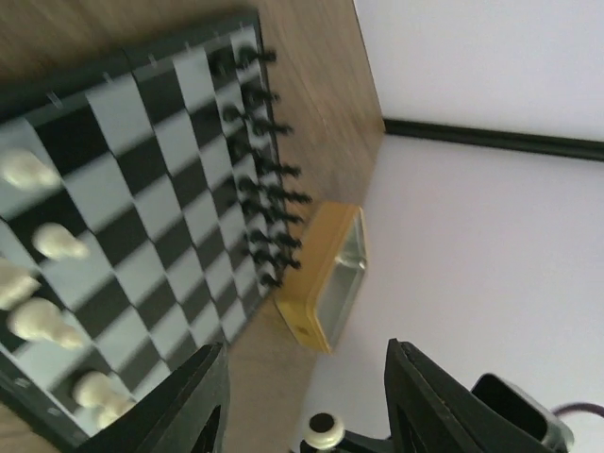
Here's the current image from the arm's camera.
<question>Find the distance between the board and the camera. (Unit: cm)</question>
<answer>Approx. 22.0 cm.</answer>
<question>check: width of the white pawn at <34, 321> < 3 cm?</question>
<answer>Yes.</answer>
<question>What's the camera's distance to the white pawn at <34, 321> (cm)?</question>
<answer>Approx. 17.4 cm.</answer>
